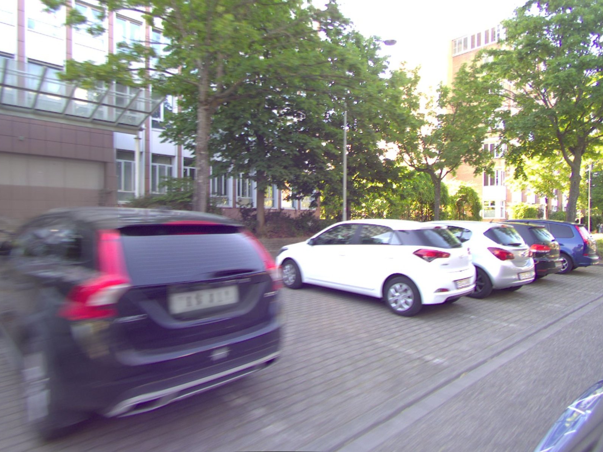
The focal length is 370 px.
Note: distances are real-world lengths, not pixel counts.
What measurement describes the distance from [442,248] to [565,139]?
13.7m

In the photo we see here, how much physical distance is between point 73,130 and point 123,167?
112 inches

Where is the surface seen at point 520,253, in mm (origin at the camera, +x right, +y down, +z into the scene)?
(4216, 515, 7502)

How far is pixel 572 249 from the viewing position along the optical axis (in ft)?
37.5

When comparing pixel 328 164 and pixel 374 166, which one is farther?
pixel 374 166

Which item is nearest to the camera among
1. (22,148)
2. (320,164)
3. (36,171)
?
(320,164)

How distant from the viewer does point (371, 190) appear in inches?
921

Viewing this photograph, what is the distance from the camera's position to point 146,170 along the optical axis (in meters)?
19.9

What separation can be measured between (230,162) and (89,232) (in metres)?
13.0

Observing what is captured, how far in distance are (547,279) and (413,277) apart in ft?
20.4

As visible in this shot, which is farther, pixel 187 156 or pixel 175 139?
pixel 187 156

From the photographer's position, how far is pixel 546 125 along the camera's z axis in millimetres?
14143

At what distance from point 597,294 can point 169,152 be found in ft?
63.3

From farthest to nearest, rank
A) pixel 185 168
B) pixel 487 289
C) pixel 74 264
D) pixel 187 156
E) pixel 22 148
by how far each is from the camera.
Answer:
pixel 185 168 → pixel 187 156 → pixel 22 148 → pixel 487 289 → pixel 74 264

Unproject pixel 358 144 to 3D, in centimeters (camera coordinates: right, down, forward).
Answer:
(283, -391, 1877)

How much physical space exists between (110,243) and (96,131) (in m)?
18.9

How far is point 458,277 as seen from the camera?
5932 mm

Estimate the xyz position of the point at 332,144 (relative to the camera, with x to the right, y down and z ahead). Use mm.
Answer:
(1286, -3352, 15988)

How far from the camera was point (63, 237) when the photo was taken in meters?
2.67

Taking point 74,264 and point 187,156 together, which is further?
point 187,156

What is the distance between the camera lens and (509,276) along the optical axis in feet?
24.0

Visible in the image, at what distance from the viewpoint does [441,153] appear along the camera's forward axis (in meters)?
17.4

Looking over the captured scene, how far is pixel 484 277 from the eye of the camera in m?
7.53
